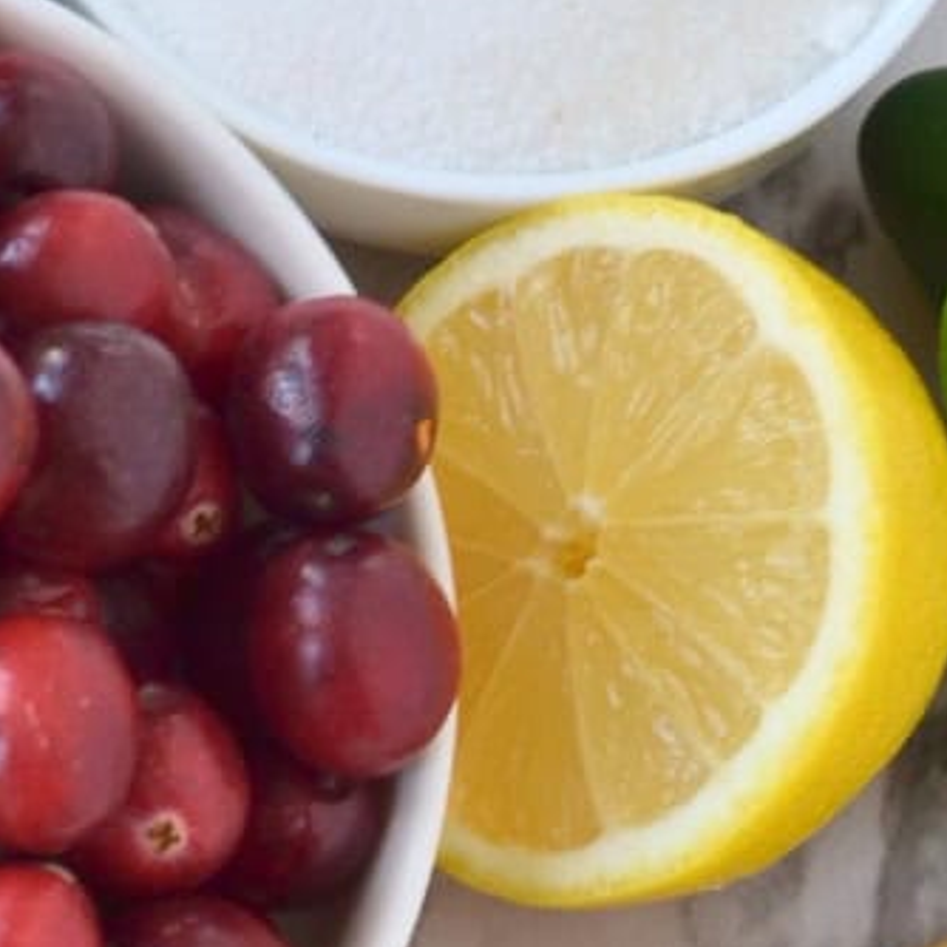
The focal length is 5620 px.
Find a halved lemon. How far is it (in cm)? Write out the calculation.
Pixel: (670, 548)
Endpoints: (662, 199), (679, 888)
Size in the image = √((679 − 662)² + (888 − 199)²) = 689 px
True size ≈ 5.8 cm
Depth = focal length × true size / size in the image = 5620 × 5.8 / 689 = 47.3 cm
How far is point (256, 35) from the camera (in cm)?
48.1
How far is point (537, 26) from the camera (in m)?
0.48
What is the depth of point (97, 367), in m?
0.42
